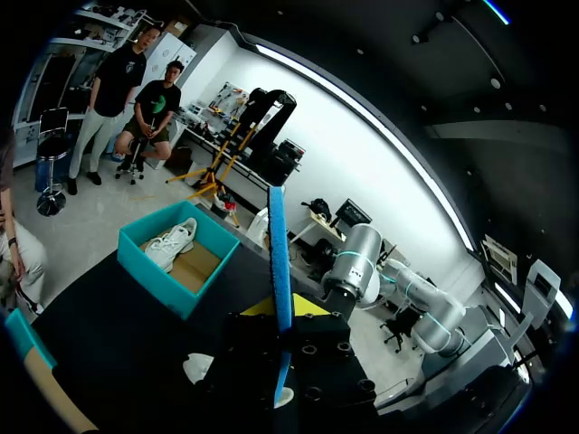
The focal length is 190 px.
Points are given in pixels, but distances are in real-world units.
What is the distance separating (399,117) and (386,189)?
4.128 feet

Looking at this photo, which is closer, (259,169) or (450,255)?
(259,169)

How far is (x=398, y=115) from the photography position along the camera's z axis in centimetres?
221.7

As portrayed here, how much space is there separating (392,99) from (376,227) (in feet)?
7.297

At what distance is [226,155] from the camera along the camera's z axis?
2630 mm

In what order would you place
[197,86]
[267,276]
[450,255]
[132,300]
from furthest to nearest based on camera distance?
[450,255] → [197,86] → [267,276] → [132,300]

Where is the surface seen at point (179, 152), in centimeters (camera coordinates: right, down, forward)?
(-177.6, -113.5, 262.7)

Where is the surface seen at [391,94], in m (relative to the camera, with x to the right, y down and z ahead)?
(1.562, -1.924, 2.106)

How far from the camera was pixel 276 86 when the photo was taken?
2.592 m

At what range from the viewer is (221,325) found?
53.3 centimetres

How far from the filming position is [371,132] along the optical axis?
271.5 cm

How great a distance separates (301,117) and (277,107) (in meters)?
0.798

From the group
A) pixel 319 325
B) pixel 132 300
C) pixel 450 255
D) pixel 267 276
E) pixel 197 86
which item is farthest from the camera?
pixel 450 255

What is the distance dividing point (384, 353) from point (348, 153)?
3.233m

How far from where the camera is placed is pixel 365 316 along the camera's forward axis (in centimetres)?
281.4

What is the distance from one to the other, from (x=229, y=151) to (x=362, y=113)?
208.3cm

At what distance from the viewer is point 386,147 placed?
2767mm

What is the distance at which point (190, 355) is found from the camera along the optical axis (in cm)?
34.6

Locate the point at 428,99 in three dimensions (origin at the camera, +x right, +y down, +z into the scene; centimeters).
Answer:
(208.2, -182.0, 180.8)

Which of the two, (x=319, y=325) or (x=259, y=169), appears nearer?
(x=319, y=325)

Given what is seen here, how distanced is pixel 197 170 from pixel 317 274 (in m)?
2.569

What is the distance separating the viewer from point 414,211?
119.60 inches

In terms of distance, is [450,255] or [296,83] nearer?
[296,83]
